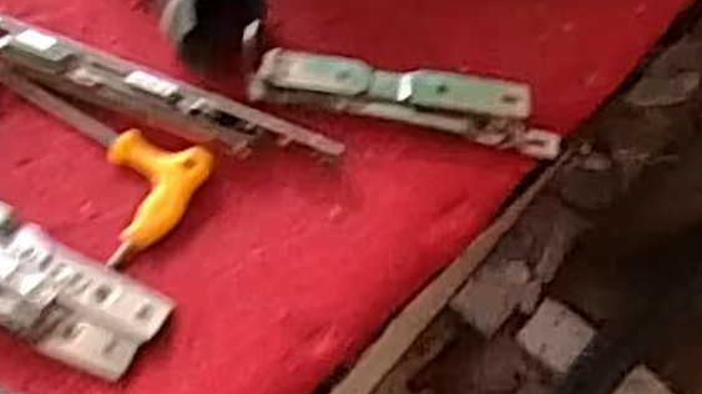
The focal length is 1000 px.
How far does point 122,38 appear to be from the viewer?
524 millimetres

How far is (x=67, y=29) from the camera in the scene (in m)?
0.52

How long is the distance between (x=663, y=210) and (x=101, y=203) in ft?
3.69

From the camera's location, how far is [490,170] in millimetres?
500

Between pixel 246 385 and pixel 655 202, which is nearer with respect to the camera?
pixel 246 385

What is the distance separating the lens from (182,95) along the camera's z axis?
0.48 meters

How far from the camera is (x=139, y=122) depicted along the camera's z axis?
18.97 inches

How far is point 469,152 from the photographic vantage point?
0.50m

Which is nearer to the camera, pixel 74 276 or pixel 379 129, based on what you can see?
pixel 74 276

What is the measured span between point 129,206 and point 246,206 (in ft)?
0.18

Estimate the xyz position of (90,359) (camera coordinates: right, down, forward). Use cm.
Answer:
(-11.2, 7.0, 42.8)

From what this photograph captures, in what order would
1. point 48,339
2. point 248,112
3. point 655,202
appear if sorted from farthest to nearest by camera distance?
1. point 655,202
2. point 248,112
3. point 48,339

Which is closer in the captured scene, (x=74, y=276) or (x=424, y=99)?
(x=74, y=276)

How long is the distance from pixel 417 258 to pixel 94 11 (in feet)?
0.70

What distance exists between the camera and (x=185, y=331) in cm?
44.4

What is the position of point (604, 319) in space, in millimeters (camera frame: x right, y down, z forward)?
(350, 170, 1400)

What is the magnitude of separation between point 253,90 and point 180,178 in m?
0.06

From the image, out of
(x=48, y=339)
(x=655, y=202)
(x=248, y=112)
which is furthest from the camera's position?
(x=655, y=202)

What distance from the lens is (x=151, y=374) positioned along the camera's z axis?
0.43 metres

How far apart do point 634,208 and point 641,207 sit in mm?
10

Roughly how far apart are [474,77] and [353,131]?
0.07m

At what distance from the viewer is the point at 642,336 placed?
1.41 meters

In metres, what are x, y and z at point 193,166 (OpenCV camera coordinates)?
(-0.074, -0.014, 0.465)
